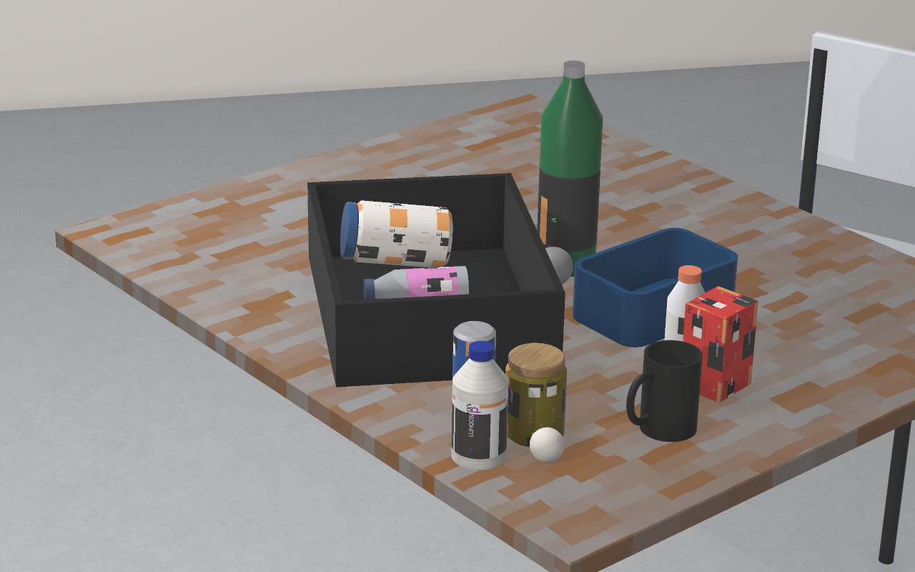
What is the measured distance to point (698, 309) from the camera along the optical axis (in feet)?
8.687

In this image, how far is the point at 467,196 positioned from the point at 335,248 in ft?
0.682

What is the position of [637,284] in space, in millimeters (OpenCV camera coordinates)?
(257, -2, 2962)

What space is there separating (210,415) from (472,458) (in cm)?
189.0

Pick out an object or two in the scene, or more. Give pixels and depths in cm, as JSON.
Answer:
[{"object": "bottle", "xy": [418, 283], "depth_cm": 287.6}]

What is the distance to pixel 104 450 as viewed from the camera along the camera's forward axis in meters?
4.185

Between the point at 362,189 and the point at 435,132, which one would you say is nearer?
the point at 362,189

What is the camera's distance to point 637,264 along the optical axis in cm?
294.7

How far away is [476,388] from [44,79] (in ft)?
11.965

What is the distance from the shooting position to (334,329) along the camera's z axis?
2680mm

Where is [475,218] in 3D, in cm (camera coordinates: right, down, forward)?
(2.7, -10.0, 305.5)

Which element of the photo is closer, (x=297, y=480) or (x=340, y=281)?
(x=340, y=281)

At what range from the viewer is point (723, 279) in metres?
2.874

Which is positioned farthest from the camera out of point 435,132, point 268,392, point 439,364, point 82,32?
point 82,32

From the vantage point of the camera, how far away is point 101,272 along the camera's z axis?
9.977 feet

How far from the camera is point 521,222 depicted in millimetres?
2921

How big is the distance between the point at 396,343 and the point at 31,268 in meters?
2.449

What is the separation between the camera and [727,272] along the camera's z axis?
2.874 meters
